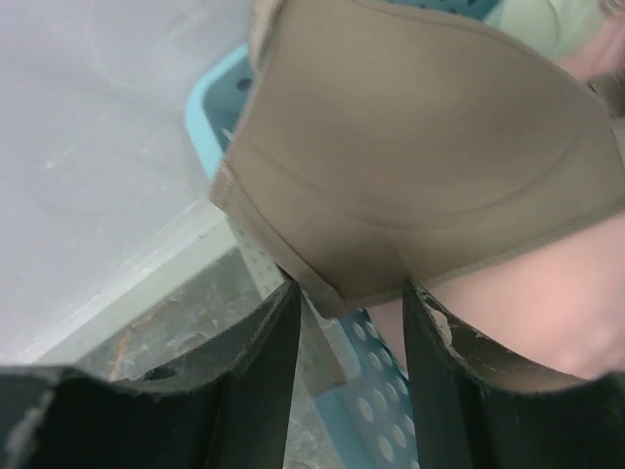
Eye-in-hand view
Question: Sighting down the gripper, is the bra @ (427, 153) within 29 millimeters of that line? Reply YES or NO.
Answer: NO

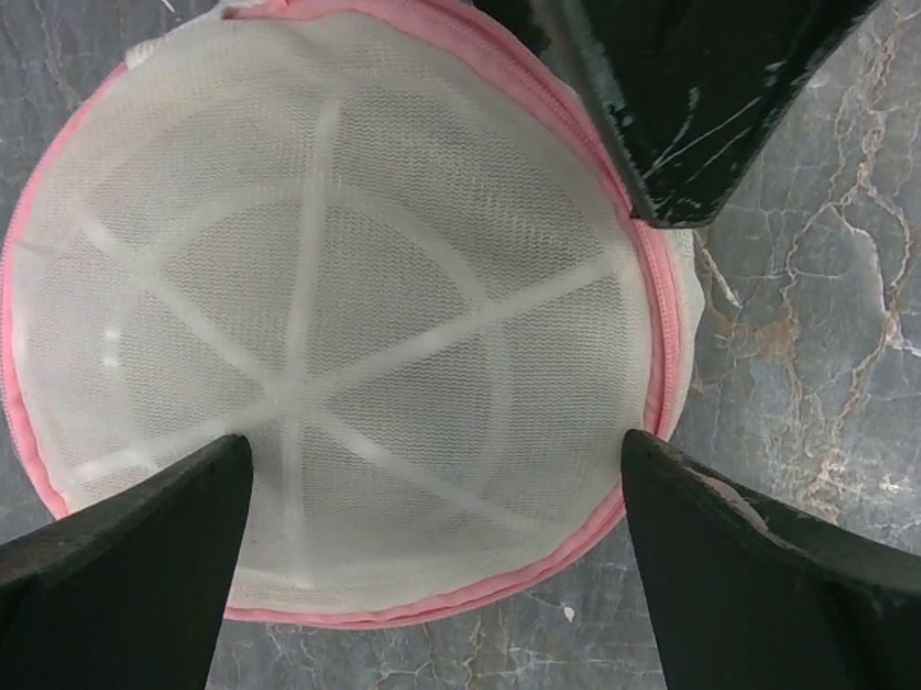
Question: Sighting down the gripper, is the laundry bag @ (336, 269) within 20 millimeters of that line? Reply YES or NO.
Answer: NO

